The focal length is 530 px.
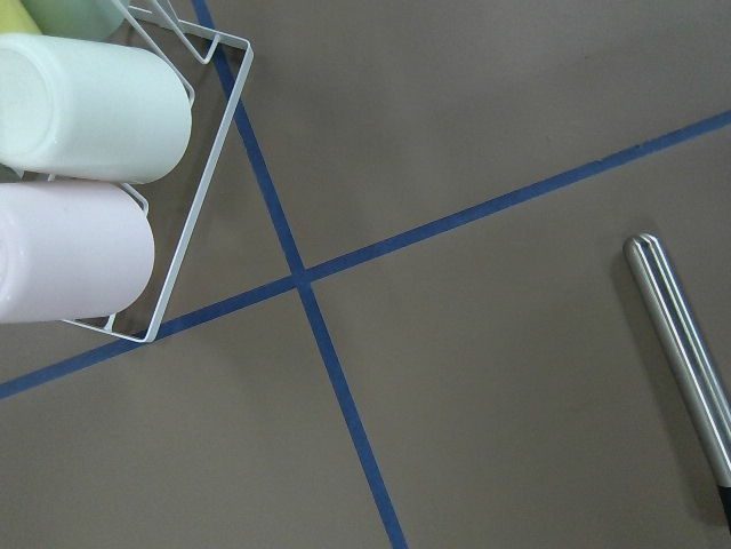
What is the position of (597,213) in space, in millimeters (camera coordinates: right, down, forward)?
(167, -46, 384)

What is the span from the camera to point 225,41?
0.391 m

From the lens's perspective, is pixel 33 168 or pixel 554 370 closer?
pixel 33 168

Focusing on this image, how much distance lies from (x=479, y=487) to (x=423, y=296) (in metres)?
0.134

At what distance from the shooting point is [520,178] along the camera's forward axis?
386 millimetres

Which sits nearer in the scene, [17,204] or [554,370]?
[17,204]

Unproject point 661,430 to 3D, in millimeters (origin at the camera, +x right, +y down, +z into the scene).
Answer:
(204, 105, 365)

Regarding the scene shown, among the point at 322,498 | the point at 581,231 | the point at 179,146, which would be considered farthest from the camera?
the point at 581,231

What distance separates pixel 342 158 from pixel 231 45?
0.388 ft

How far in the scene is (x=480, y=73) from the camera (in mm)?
396

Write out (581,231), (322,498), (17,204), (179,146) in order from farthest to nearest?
1. (581,231)
2. (322,498)
3. (179,146)
4. (17,204)

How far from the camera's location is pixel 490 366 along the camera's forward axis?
0.368 meters

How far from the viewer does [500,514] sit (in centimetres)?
35.6

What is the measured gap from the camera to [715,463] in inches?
13.88

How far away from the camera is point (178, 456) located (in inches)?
14.03

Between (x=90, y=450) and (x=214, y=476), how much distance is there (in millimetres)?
85

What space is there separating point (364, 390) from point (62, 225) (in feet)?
0.693

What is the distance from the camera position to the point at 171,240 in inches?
14.73

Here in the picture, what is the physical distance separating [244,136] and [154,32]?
106 mm

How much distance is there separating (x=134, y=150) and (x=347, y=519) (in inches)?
10.34

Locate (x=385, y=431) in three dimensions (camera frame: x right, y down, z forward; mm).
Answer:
(13, 105, 361)

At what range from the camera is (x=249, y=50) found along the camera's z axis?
38.9 cm

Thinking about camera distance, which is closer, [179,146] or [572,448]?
[179,146]
